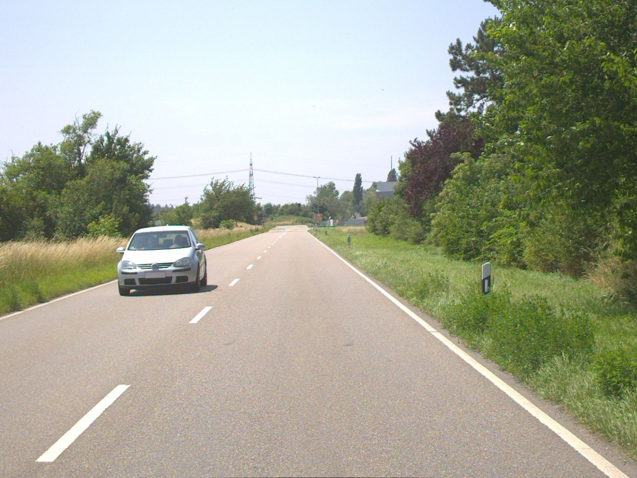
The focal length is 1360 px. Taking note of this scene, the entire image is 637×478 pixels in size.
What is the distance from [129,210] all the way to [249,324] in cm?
4404

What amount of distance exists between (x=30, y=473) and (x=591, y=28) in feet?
48.5

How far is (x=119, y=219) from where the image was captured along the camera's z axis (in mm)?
60480

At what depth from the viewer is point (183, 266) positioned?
29.7 metres

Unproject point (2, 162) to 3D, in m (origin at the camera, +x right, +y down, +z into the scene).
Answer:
(-16.85, -4.07, 72.86)

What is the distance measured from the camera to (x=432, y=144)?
68518 mm

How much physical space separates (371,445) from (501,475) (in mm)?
1292

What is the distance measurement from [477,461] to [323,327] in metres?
11.0

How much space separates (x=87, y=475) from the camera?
8258 mm

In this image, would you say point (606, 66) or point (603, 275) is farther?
point (603, 275)

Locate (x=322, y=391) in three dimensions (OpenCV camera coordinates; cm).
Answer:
(4, 137, 1240)

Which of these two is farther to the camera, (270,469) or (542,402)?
(542,402)

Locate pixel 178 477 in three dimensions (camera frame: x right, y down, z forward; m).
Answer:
(-0.84, 1.42, 8.17)

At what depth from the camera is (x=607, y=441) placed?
9428 mm

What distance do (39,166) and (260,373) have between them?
57707 millimetres

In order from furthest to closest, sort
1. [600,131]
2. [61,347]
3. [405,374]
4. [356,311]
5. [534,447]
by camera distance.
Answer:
[356,311] → [600,131] → [61,347] → [405,374] → [534,447]

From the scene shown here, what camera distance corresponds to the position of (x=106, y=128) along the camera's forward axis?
67.7 metres

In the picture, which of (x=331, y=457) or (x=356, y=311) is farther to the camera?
(x=356, y=311)

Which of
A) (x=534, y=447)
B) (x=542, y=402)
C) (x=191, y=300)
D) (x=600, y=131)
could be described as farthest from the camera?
(x=191, y=300)

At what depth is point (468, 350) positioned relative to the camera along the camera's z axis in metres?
16.3

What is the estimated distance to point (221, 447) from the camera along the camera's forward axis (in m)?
9.26

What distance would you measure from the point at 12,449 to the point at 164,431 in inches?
44.7

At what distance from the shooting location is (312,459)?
8854 millimetres
